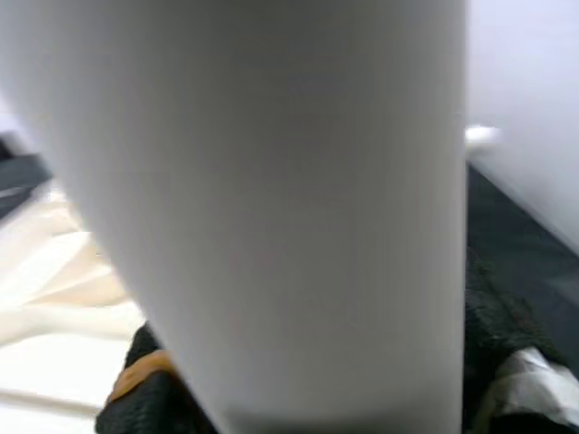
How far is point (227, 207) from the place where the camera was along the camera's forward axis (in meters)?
0.047

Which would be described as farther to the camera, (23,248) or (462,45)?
(23,248)

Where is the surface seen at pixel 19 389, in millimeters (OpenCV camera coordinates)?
(-164, 105, 224)

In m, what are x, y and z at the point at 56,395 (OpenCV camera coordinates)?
(-0.138, 0.106, 0.217)

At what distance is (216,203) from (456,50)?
0.036 m

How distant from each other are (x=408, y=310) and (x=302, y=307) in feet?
0.056

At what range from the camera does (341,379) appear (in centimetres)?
6.1

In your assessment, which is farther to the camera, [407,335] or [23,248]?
[23,248]

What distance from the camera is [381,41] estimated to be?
0.134 feet

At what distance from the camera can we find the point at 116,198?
0.164ft

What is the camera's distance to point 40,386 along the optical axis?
224mm

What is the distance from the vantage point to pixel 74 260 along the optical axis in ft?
1.116

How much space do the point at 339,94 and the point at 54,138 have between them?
0.038 m

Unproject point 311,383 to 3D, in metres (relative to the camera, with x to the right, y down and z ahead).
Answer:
(0.004, 0.028, 0.062)

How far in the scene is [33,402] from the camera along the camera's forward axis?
217 millimetres

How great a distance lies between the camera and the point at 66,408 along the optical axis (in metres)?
0.210

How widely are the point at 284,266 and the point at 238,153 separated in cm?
1.7

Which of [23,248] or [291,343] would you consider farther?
[23,248]

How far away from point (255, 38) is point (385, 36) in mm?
15

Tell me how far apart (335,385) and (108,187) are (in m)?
0.047

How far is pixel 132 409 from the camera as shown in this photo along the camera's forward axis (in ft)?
0.219
